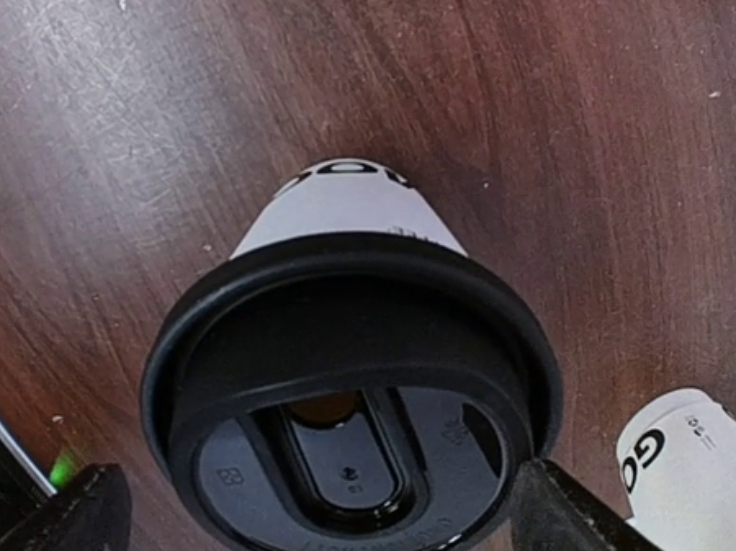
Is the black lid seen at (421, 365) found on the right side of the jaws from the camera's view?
yes
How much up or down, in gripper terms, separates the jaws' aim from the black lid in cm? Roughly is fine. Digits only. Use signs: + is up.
3
